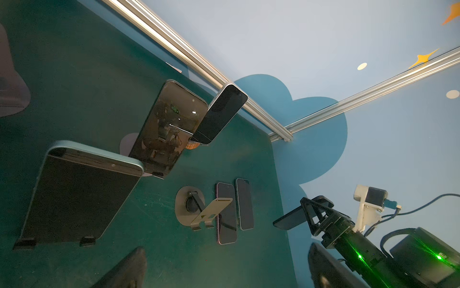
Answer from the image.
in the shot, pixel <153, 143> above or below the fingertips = above
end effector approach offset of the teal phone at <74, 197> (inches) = 2.4
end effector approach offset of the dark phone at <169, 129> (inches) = 6.4
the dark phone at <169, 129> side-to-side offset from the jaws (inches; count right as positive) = -3.1
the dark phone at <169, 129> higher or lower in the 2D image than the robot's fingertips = higher
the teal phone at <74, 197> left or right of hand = left
